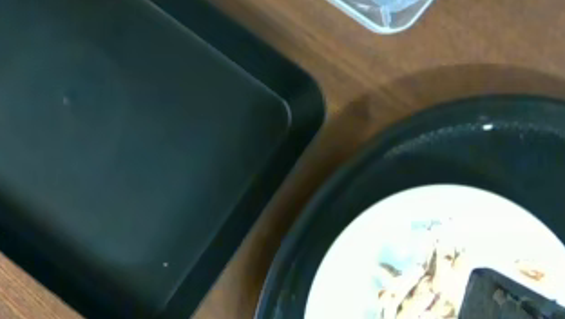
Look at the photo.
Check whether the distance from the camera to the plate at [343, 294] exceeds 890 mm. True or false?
False

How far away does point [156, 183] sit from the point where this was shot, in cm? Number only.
36.4

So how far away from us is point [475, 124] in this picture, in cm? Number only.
41.6

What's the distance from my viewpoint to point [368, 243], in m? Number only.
0.384

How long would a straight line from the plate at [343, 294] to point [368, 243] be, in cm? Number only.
3.5

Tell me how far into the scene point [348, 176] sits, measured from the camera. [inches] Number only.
15.0

